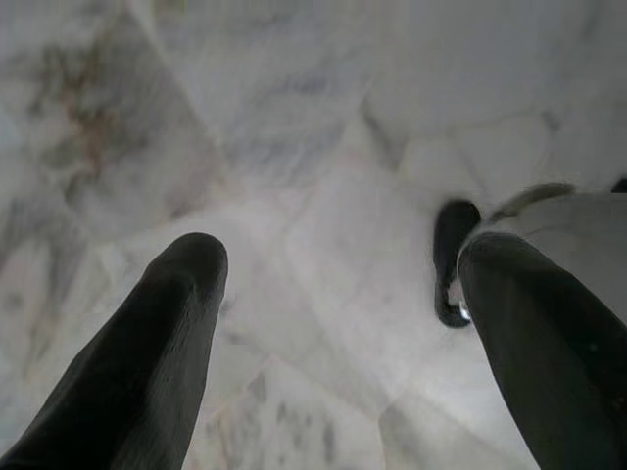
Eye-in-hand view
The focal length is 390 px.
Which is the closer of the two, the point at 175,327 or the point at 276,25?
(1) the point at 276,25 (2) the point at 175,327
Answer: 2
Is the point at 91,67 set back farther from the camera than the point at 159,350?
(1) No (2) Yes
Answer: 2
Could you work out the distance between the point at 175,327 and the point at 398,33?
(1) 11.2 inches (2) 23.7 inches (3) 5.3 inches
Answer: 2
Say the depth of the point at 398,33.
(1) 22.3 inches (2) 5.0 inches (3) 8.2 inches (4) 13.5 inches
Answer: 1
what depth is the point at 46,57 at
(1) 13.5 inches (2) 7.3 inches (3) 45.8 inches (4) 24.9 inches
Answer: 4
Give me the depth of the point at 363,182.
(1) 45.3 inches (2) 24.0 inches
Answer: 2
